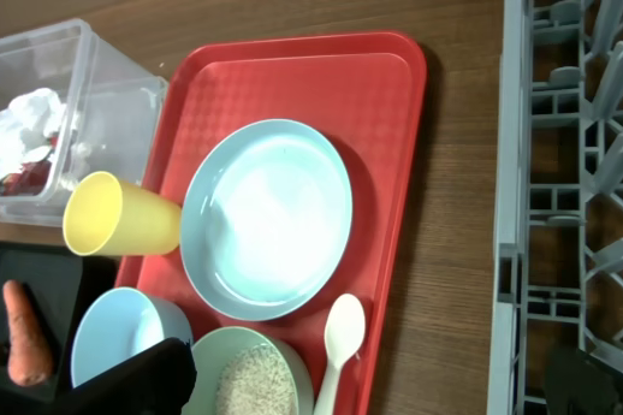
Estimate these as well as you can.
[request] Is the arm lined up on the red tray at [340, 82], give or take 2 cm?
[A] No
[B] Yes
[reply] [A]
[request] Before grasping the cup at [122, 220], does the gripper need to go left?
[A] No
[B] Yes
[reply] [B]
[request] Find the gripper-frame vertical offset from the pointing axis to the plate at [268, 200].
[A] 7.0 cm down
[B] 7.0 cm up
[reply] [A]
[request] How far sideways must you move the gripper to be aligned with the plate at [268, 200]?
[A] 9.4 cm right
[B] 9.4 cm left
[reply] [B]
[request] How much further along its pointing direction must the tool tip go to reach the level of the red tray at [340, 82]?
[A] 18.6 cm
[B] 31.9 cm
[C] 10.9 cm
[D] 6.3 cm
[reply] [B]
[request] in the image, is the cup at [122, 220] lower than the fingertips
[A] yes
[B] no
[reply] [B]
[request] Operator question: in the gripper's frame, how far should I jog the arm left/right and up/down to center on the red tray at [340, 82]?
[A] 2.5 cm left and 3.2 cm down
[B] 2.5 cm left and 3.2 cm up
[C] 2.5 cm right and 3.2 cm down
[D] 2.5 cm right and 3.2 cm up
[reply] [B]
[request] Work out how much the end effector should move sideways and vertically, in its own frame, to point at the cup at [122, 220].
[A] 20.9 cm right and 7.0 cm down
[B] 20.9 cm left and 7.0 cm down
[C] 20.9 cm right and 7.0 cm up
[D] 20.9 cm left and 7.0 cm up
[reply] [B]
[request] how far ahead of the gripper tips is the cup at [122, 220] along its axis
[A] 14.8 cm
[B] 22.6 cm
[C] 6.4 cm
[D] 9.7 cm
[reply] [B]
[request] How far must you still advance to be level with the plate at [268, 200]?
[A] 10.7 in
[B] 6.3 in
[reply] [A]
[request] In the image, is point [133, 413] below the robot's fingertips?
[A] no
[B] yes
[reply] [B]
